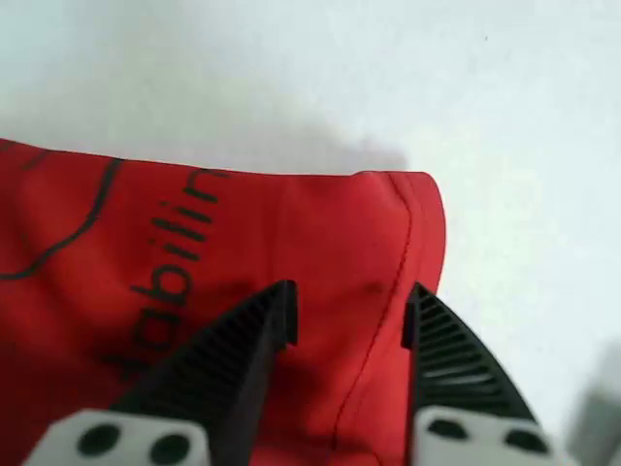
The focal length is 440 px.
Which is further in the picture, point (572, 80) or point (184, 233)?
point (572, 80)

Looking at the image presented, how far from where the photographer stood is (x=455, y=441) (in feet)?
0.239

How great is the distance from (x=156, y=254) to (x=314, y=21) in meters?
0.106

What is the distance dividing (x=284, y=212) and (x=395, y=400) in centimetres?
7.5

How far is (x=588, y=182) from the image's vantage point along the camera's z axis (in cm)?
17.9

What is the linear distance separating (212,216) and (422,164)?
0.084 metres

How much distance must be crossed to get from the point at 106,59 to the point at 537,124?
0.168m

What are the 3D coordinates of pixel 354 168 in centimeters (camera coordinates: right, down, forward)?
(1.3, -2.5, 17.0)

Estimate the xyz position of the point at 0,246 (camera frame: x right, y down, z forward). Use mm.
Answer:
(-106, 4, 145)

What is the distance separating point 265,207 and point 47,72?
0.310 feet

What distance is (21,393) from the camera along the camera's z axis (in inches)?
5.57

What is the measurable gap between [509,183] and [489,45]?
2.21 inches

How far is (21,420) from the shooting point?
141 millimetres

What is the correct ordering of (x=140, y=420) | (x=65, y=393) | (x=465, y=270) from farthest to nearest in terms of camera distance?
(x=465, y=270) > (x=65, y=393) > (x=140, y=420)

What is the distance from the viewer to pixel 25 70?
0.158m

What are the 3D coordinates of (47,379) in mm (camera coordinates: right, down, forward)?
(-89, 47, 143)

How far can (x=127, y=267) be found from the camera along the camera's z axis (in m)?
0.146

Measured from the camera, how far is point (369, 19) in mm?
172

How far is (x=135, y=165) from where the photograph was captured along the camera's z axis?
0.500ft

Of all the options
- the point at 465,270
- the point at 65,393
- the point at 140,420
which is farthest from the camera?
the point at 465,270

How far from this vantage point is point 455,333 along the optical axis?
0.349 feet

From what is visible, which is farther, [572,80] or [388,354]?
[572,80]

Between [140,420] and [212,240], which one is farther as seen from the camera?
[212,240]
